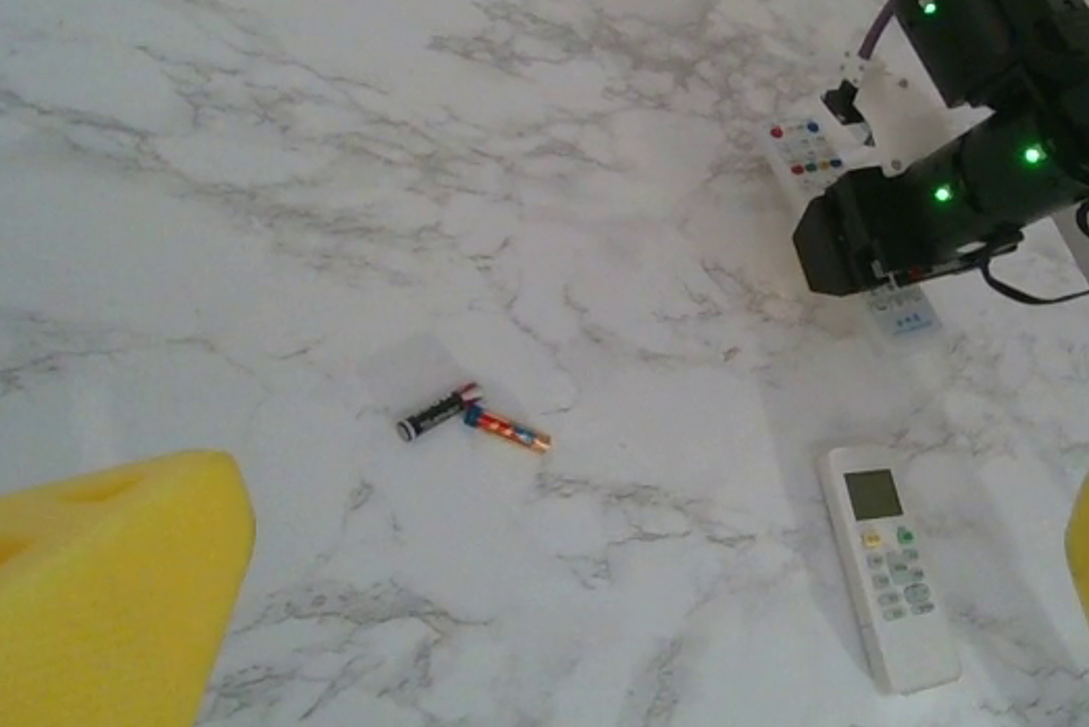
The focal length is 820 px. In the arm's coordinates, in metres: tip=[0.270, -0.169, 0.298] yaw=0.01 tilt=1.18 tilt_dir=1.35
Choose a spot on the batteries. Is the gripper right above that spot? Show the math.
Batteries: pixel (475, 417)
Going straight down, the gripper lands at: (297, 707)
Offset right in the picture: about 0.049 m
Offset up in the picture: about 0.123 m
Picture right, in the arm's axes = (cos(yaw), sin(yaw)) = (cos(0.01), sin(0.01)) = (1.000, 0.010)
Picture up, in the arm's axes = (-sin(yaw), cos(yaw)) = (-0.010, 1.000)
Move = offset right * picture right + offset up * picture up = 0.049 * (1.000, 0.010) + 0.123 * (-0.010, 1.000) = (0.048, 0.123) m
Target = tip + move = (0.270, -0.169) + (0.048, 0.123) = (0.318, -0.046) m
Distance to move = sqrt(0.048^2 + 0.123^2) = 0.132 m
Lined up (within 0.02 m)? 0.132 >= 0.02, so no
